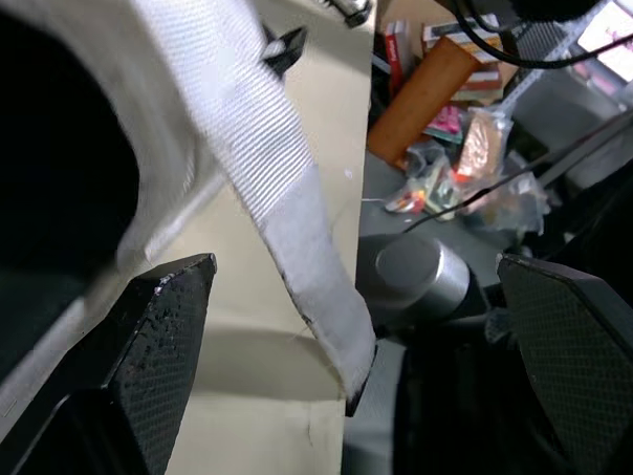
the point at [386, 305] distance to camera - 35.8 centimeters.
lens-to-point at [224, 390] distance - 12.1 centimeters.
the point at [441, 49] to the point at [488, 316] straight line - 114.0 centimeters.
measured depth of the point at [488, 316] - 30.7 centimeters.
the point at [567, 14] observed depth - 28.6 centimeters.
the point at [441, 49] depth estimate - 122.8 centimeters.
